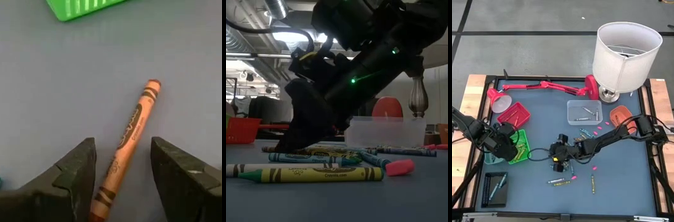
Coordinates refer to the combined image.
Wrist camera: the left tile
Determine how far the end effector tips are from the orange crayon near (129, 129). 1.2 cm.
